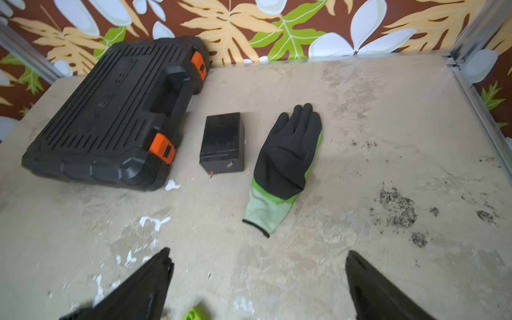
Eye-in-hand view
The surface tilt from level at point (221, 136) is 2°.
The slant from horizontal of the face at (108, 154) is 1°.
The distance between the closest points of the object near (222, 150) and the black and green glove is 2.2 cm.
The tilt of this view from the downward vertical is 30°.
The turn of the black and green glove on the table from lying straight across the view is 64°.
